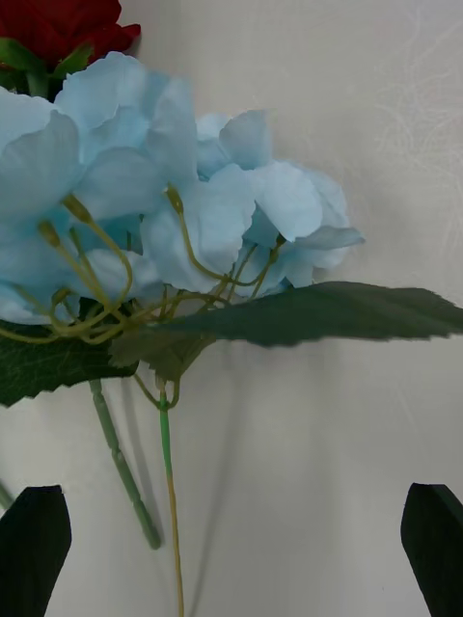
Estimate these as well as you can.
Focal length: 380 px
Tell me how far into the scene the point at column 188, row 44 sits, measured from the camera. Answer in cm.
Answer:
Around 18.0 cm.
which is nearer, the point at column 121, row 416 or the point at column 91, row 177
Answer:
Should be the point at column 91, row 177.
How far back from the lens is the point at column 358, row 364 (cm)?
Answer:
Depth: 17.6 cm.
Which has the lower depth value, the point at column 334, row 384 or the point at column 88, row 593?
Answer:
The point at column 334, row 384 is in front.
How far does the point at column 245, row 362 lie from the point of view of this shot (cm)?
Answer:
About 18.9 cm from the camera.
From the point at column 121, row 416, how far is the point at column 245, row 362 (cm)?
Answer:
They're about 7.7 cm apart.
